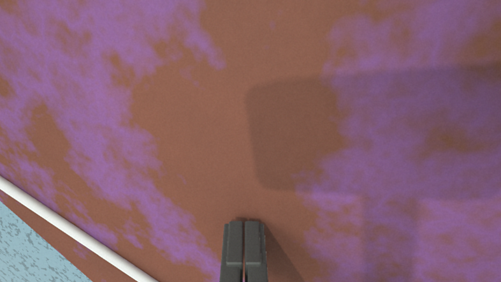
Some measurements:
For the fingers to line up with the surface at column 85, row 105, the hand should shift 0.06 m to the left.
In the gripper's frame, the surface at column 85, row 105 sits relative to its pointing line, up or down, at 0.05 m up.
The forward offset of the surface at column 85, row 105 from the gripper's fingertips along the gripper's axis is 0.03 m.
